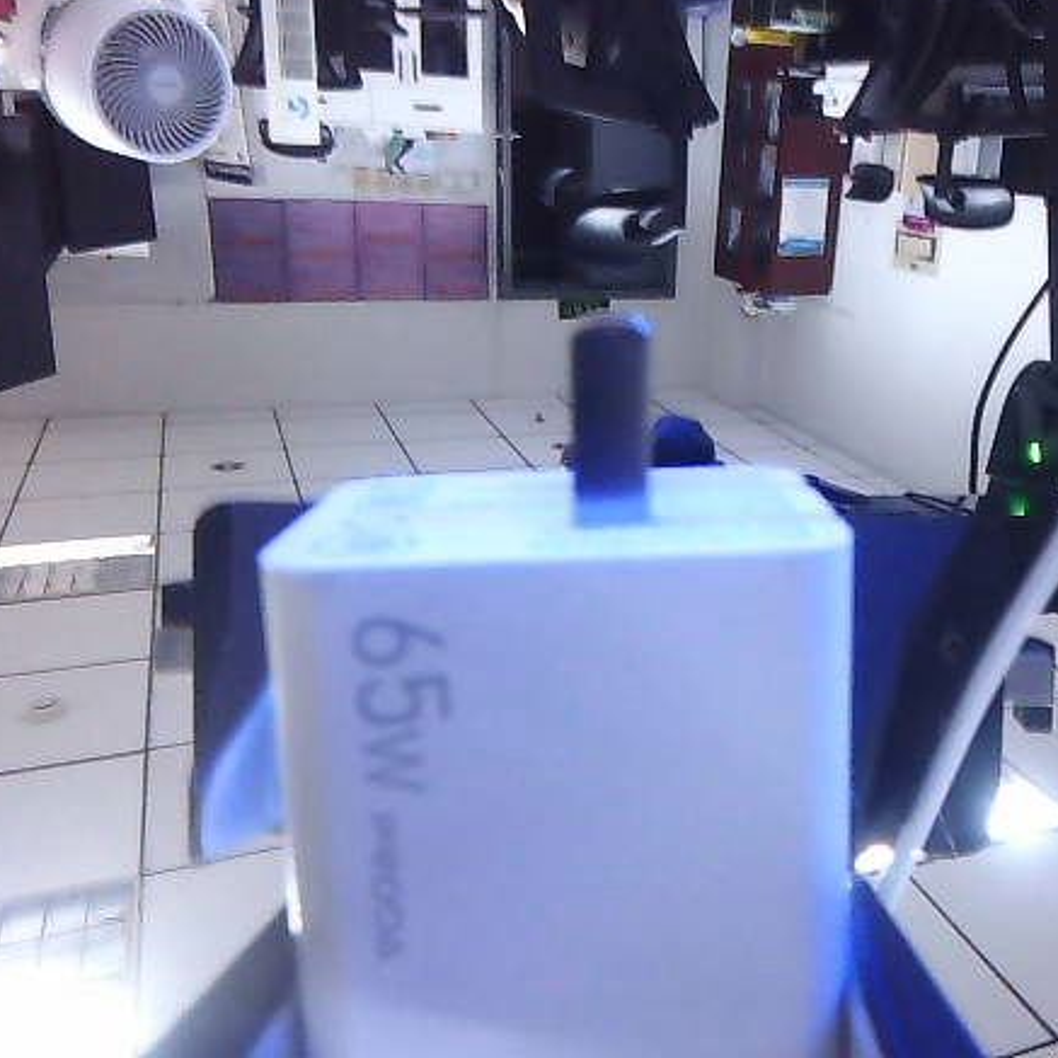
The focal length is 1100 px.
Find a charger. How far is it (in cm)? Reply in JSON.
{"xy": [558, 744], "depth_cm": 7.8}
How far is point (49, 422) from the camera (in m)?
5.495
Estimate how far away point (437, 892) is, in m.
0.079
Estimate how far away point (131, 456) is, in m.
5.133
